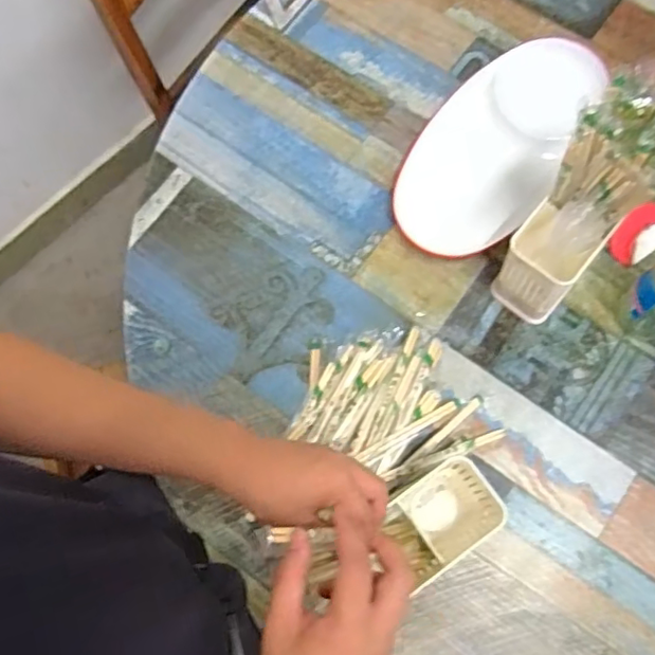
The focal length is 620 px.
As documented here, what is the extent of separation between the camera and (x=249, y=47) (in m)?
0.858

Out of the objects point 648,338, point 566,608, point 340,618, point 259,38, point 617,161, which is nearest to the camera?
point 340,618

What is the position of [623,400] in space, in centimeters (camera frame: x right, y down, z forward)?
(33.5, 8.3, 66.7)

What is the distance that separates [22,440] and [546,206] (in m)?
0.514

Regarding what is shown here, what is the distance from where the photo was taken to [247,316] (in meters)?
0.743

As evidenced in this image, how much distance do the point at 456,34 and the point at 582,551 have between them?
670 mm

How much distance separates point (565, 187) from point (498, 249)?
151 mm

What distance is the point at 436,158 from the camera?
75.0 centimetres

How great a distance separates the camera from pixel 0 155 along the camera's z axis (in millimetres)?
1400

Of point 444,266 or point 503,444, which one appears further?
point 444,266

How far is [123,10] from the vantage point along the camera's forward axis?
1021mm

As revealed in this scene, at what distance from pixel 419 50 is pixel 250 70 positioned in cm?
22.6

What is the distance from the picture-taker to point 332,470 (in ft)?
1.530

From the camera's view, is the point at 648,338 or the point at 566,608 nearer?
the point at 566,608

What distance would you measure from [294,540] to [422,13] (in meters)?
0.737

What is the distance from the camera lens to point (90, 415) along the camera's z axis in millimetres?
439

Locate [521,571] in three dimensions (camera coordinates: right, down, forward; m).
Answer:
(0.206, 0.259, 0.623)

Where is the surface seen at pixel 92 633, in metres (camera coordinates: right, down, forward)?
(-0.154, 0.202, 0.409)

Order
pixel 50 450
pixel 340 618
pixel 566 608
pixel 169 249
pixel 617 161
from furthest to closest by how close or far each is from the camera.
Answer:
pixel 169 249 → pixel 566 608 → pixel 617 161 → pixel 50 450 → pixel 340 618

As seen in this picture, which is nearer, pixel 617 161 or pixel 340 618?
pixel 340 618

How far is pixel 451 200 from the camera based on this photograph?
73.9 cm

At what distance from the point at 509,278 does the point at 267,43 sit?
18.48 inches

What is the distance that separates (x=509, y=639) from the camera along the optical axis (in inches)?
23.83
